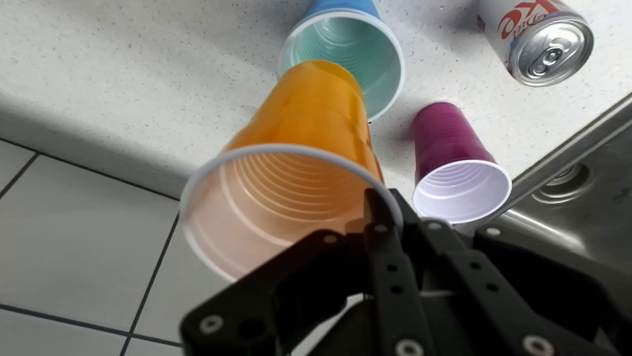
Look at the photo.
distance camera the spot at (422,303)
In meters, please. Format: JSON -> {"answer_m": 0.086}
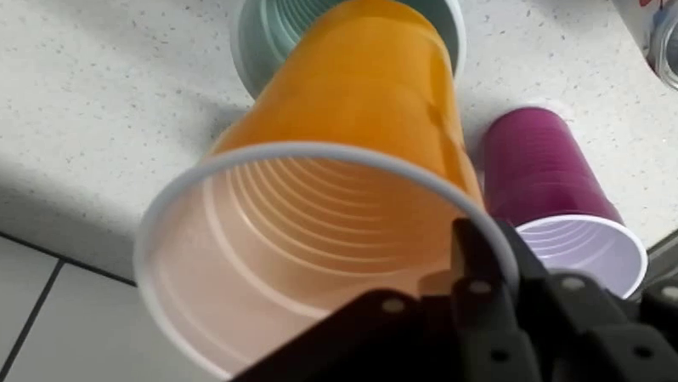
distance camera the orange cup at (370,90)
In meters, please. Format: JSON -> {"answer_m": 0.146}
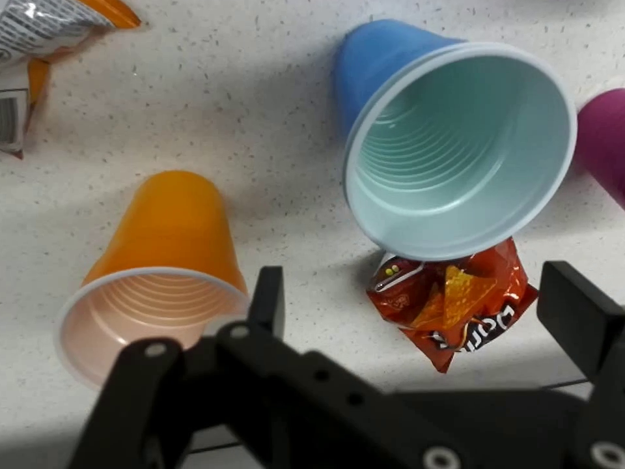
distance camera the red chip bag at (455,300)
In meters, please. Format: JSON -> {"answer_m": 0.322}
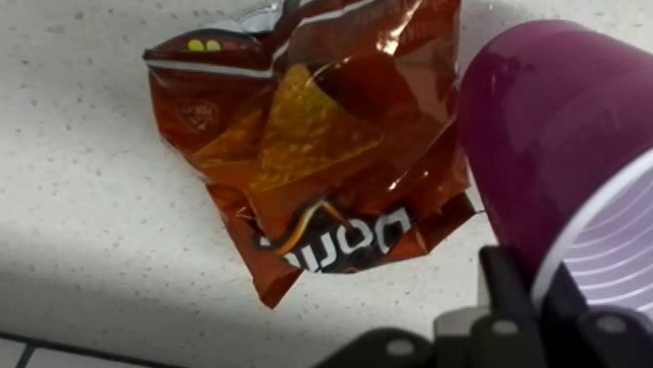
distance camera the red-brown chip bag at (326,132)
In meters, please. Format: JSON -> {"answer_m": 0.249}
